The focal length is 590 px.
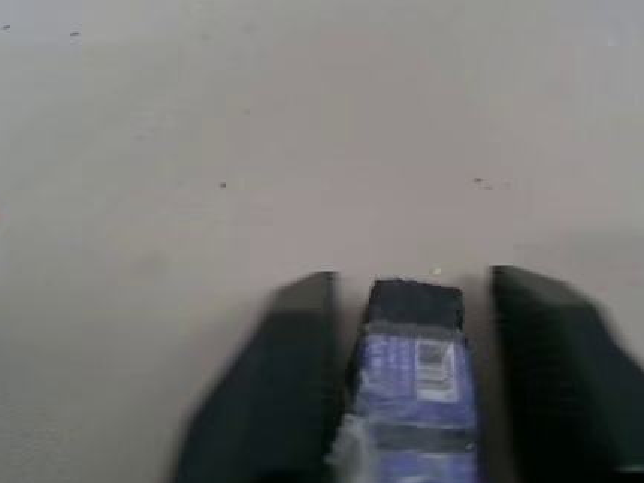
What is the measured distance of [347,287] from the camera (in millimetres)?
109

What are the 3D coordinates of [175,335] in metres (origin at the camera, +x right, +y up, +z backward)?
(-0.026, -0.017, -0.105)

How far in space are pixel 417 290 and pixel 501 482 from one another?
0.032 m

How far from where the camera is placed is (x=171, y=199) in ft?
0.421

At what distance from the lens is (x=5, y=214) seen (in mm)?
132

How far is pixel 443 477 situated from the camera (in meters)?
0.069

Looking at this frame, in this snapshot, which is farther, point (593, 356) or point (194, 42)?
point (194, 42)

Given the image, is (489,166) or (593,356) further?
(489,166)

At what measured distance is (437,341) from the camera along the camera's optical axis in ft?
0.280

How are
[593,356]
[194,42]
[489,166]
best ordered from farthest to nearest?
[194,42] > [489,166] > [593,356]

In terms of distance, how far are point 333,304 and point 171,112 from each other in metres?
0.080

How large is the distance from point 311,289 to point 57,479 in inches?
1.89

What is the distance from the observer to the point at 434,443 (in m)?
0.072

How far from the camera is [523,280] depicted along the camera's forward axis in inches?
3.55

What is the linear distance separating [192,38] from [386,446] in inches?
5.41

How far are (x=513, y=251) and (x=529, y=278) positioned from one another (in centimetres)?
2.0

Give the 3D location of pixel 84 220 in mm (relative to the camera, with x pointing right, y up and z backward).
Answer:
(-49, 4, -127)

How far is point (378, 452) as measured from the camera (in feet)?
0.235

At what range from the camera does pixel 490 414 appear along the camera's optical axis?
92 mm

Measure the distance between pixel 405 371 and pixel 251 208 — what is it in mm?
56

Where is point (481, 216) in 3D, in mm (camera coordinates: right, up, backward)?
(32, 5, -117)

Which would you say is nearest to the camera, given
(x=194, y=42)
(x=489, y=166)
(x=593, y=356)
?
(x=593, y=356)
